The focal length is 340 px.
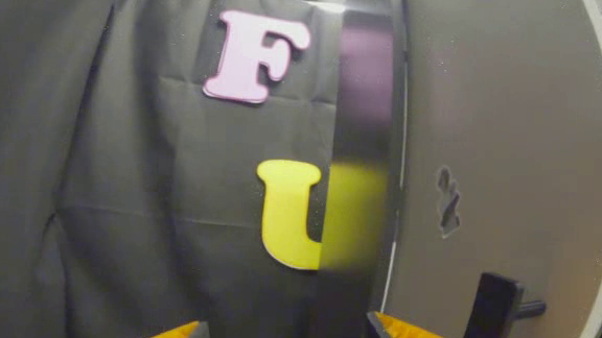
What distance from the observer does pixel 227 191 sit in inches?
35.56

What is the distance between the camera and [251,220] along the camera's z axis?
35.66 inches

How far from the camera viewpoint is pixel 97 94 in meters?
0.84

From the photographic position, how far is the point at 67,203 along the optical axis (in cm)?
76.9

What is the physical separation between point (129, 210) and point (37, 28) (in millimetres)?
615

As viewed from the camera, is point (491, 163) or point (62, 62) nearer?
point (491, 163)

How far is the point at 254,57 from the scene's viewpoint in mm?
980

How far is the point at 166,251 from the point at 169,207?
0.467 feet

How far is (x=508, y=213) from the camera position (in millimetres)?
211

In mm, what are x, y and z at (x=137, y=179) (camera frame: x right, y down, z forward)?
(-448, 38, 840)

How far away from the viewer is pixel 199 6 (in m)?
0.96

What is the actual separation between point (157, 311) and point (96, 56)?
2.940ft

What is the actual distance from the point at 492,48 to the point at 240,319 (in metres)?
0.93

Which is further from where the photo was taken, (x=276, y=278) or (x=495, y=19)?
(x=276, y=278)

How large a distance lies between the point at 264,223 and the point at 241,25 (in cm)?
71.2

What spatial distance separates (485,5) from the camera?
0.24m

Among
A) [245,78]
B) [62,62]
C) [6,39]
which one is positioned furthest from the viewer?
[245,78]

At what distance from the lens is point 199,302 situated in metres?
0.83

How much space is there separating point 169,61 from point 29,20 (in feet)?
1.52

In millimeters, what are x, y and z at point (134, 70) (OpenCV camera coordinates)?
(-504, -339, 883)

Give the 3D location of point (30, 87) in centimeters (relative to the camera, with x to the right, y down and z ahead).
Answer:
(-65.8, -22.1, 59.5)

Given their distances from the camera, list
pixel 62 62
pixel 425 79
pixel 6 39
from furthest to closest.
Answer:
pixel 62 62 > pixel 6 39 > pixel 425 79

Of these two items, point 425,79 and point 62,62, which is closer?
point 425,79
